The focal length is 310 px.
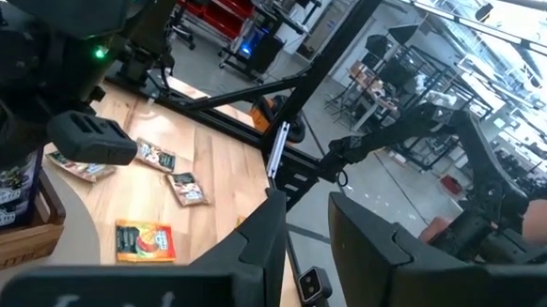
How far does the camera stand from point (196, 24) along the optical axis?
4.02 metres

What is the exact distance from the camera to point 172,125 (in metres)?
0.68

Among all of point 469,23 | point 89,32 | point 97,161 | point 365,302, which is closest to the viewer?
point 365,302

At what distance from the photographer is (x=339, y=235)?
0.09m

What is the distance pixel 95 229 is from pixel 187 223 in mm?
133

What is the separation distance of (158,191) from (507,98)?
5.70 m

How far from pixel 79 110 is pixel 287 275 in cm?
41.8

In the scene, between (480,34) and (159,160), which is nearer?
(159,160)

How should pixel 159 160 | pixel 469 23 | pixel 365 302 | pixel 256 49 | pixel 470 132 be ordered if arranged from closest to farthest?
pixel 365 302 < pixel 159 160 < pixel 470 132 < pixel 256 49 < pixel 469 23

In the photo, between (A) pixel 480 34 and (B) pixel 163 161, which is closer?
(B) pixel 163 161

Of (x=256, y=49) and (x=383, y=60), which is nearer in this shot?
(x=256, y=49)

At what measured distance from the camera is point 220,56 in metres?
4.10

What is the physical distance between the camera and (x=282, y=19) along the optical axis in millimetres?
3633

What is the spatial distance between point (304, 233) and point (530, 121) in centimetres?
444.3

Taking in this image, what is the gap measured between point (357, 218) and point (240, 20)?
4306 mm

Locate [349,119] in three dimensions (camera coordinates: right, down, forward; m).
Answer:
(1.354, -0.604, 5.418)

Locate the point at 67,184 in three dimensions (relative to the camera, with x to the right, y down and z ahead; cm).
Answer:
(-27.8, 4.2, 41.3)

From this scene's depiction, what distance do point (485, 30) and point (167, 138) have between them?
5390 millimetres

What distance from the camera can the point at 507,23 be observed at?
4.26m

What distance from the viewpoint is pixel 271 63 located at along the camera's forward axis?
13.526ft

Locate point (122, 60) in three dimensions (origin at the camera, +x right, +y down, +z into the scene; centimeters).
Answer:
(-31.8, -19.7, 64.7)

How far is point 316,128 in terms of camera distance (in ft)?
13.84

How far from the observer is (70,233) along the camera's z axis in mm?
367
